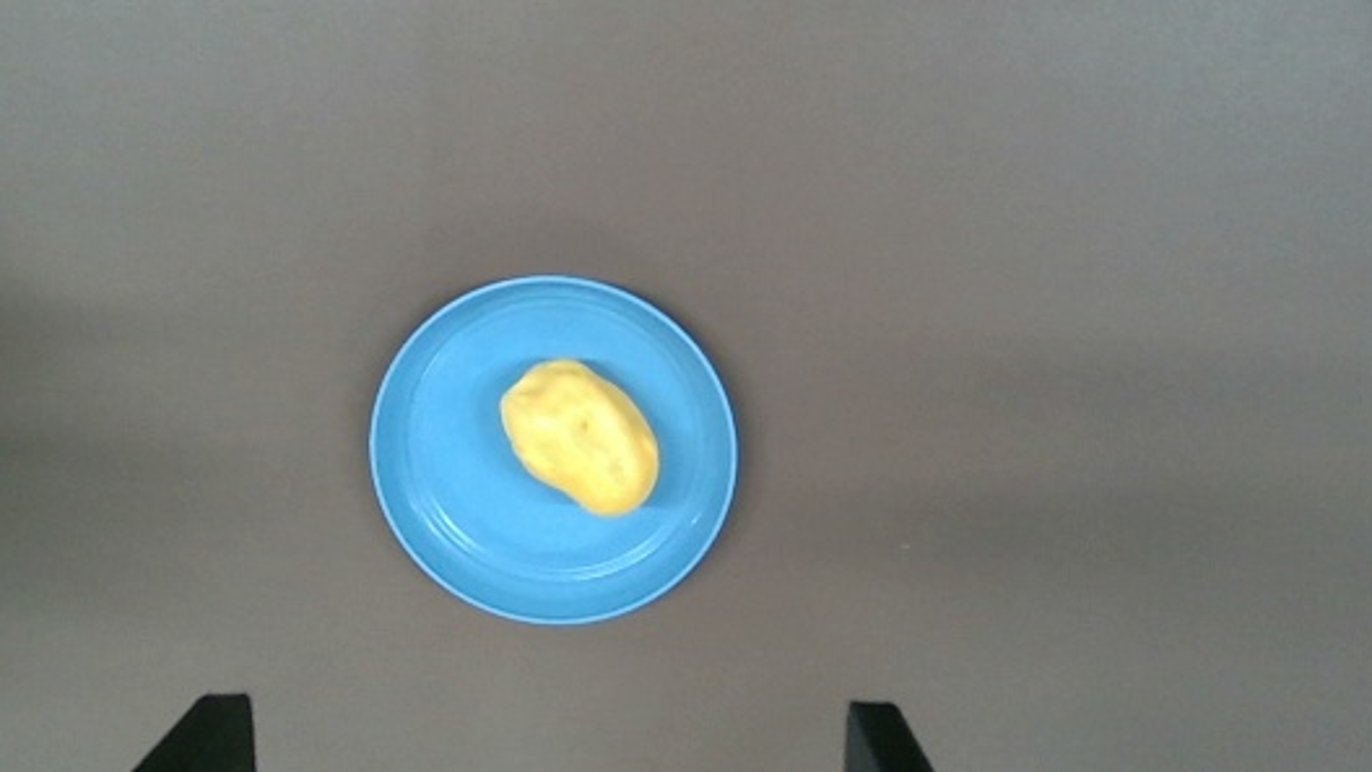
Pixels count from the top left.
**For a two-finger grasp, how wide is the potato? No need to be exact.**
6 centimeters.

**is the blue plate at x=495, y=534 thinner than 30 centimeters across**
Yes.

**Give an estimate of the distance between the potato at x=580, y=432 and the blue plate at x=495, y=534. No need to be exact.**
11 centimeters.

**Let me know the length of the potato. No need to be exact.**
9 centimeters.

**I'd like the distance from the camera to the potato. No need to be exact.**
50 centimeters.

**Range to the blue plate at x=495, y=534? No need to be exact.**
57 centimeters.

